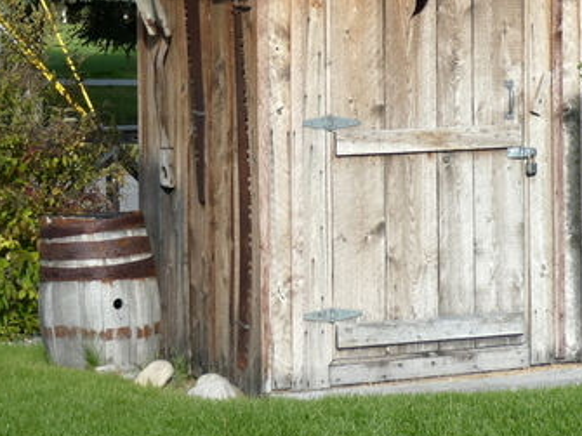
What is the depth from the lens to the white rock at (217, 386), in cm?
693.0
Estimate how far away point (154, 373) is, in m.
7.342
